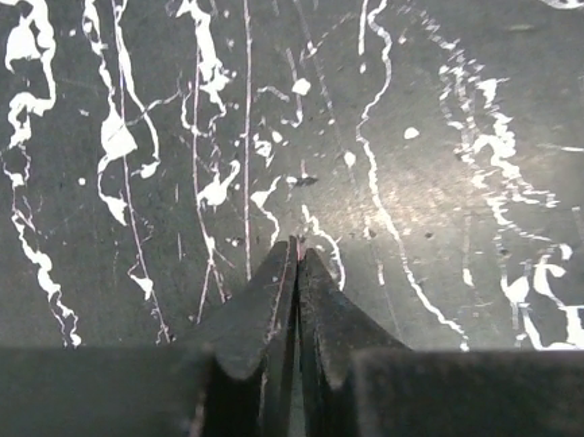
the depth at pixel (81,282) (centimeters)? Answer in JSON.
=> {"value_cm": 21.7}
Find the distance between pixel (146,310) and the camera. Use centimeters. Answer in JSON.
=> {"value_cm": 21.4}
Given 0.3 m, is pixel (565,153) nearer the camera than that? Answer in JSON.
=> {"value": true}
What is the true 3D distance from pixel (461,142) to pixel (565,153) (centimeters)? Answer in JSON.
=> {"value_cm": 4.1}
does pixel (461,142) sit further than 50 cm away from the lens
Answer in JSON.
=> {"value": false}
